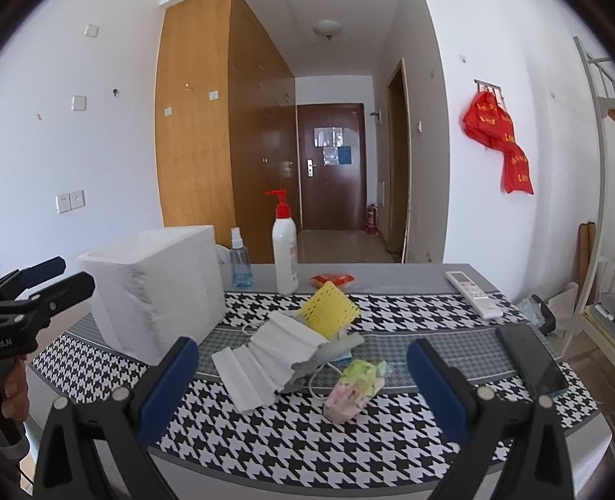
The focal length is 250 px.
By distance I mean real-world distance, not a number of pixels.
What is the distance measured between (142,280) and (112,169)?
135.4cm

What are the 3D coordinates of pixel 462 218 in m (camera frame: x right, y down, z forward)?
(0.887, -0.192, 1.249)

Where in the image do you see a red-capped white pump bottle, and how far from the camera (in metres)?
(285, 251), 0.463 metres

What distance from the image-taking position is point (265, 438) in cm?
19.6

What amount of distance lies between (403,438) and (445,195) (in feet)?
4.583

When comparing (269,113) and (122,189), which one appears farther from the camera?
(269,113)

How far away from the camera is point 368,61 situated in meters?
2.700

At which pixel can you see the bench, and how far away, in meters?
(384, 452), 0.171 meters

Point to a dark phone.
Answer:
(530, 358)

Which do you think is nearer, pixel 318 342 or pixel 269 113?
pixel 318 342

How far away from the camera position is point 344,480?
5.81 inches

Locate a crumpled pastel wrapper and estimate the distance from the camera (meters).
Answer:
[353,393], 0.219 meters

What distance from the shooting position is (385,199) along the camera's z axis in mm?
3092

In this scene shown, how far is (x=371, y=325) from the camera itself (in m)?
0.379

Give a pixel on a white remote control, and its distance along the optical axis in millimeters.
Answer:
(473, 294), 404 millimeters

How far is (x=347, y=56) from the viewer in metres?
2.570

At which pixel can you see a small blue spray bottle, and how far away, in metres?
(241, 261), 0.514 metres

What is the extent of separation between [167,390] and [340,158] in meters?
3.964

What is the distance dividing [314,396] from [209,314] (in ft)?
0.694

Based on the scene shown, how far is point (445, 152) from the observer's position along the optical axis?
1.220 metres

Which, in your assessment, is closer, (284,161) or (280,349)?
(280,349)

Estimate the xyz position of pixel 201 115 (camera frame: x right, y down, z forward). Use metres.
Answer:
(-0.669, -0.870, 1.349)

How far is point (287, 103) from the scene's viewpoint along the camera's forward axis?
2.927 metres
